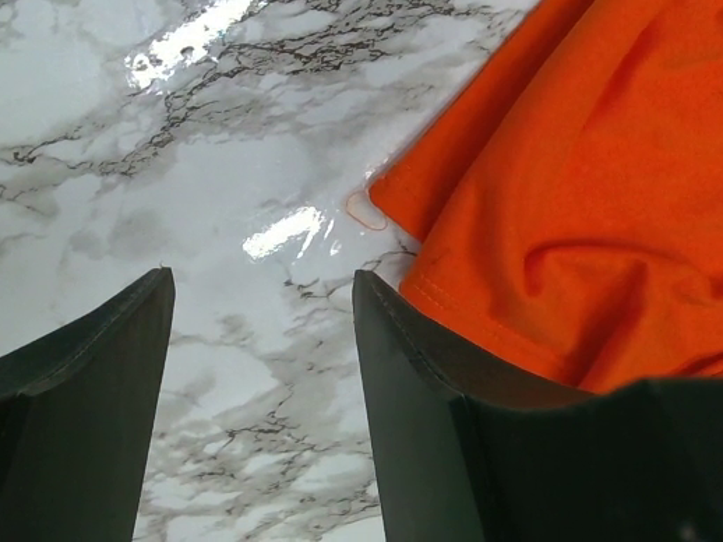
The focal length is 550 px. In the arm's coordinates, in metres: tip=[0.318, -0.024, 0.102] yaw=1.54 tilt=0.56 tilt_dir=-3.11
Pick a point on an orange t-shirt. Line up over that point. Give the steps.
Orange t-shirt: at (563, 196)
Where the gripper would land: (279, 193)
Offset right in the image ≈ 0.119 m
Offset up in the image ≈ 0.001 m
Image right, in the arm's axes = (cos(yaw), sin(yaw)) = (cos(1.54), sin(1.54)) = (0.031, 1.000)
Image up, in the arm's axes = (-sin(yaw), cos(yaw)) = (-1.000, 0.031)
Move = offset right · image right + offset up · image up = 0.119 · (0.031, 1.000) + 0.001 · (-1.000, 0.031) = (0.003, 0.119) m
New position = tip + move = (0.318, -0.024) + (0.003, 0.119) = (0.321, 0.095) m
Length of the move = √(0.003² + 0.119²) = 0.119 m
Lined up before moving (within 0.02 m)? 0.119 ≥ 0.02, so no
